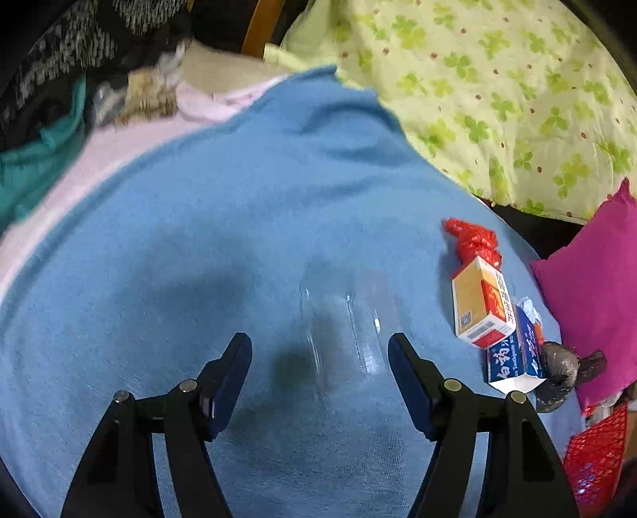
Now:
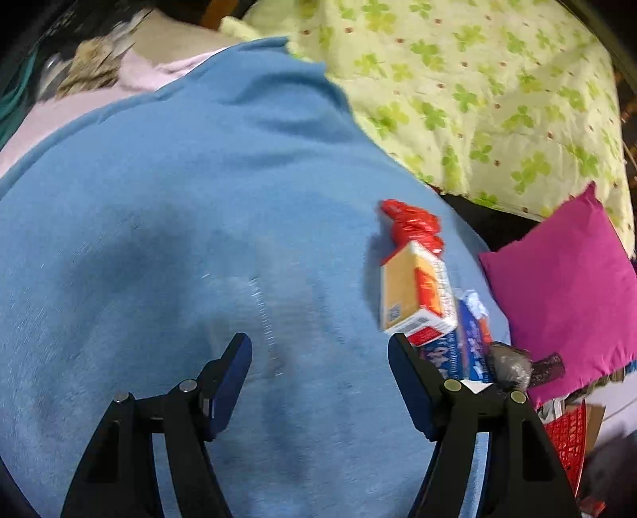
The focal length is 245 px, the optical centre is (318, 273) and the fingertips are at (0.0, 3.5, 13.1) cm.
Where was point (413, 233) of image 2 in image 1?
[476, 249]
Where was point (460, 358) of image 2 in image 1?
[520, 357]
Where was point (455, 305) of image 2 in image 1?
[514, 311]
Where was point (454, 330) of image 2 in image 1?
[514, 333]
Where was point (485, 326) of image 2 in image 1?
[538, 329]
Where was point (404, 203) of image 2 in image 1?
[464, 222]
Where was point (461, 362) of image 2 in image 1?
[520, 360]
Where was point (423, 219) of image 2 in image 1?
[483, 236]
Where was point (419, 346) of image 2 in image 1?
[486, 348]
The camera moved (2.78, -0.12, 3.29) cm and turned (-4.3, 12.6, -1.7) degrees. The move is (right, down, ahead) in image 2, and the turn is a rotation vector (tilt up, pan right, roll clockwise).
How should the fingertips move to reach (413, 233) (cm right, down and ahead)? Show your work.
Same point in image 1: (476, 249)
Lens distortion: too large to triangulate
Depth by eye ≈ 22.7 cm
Right of the camera ≈ 9.5 cm
Down from the camera ≈ -3.9 cm
Offset = (right, down, depth) − fingertips = (9.5, -3.9, 22.7) − (0.0, 3.5, 13.1) = (9.5, -7.4, 9.6) cm
If I closed now, would that point be between the fingertips? no
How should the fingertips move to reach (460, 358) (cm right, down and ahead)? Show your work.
Same point in image 1: (520, 357)
Lens distortion: too large to triangulate
Depth by eye ≈ 16.3 cm
Right of the camera ≈ 11.4 cm
Down from the camera ≈ 6.8 cm
Offset = (right, down, depth) − fingertips = (11.4, 6.8, 16.3) − (0.0, 3.5, 13.1) = (11.4, 3.3, 3.2) cm
If I closed now, would that point be between the fingertips? no
